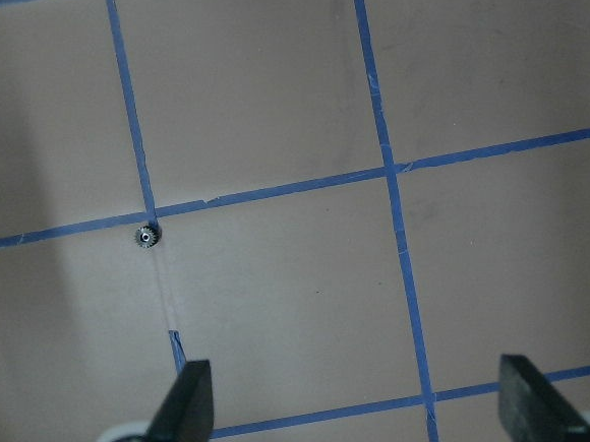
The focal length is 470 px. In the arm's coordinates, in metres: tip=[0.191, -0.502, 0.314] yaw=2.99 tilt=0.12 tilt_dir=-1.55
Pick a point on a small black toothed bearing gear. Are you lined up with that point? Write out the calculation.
Small black toothed bearing gear: pixel (146, 236)
Going straight down, the gripper lands at: (337, 256)
Offset right in the picture: about -0.192 m
Offset up in the picture: about 0.025 m
Picture right, in the arm's axes = (cos(yaw), sin(yaw)) = (cos(2.99), sin(2.99)) = (-0.989, 0.151)
Picture up, in the arm's axes = (-sin(yaw), cos(yaw)) = (-0.151, -0.989)
Move = offset right * picture right + offset up * picture up = -0.192 * (-0.989, 0.151) + 0.025 * (-0.151, -0.989) = (0.186, -0.054) m
Target = tip + move = (0.191, -0.502) + (0.186, -0.054) = (0.377, -0.556) m
Distance to move = sqrt(0.186^2 + (-0.054)^2) = 0.194 m
Lined up (within 0.02 m)? 0.194 >= 0.02, so no
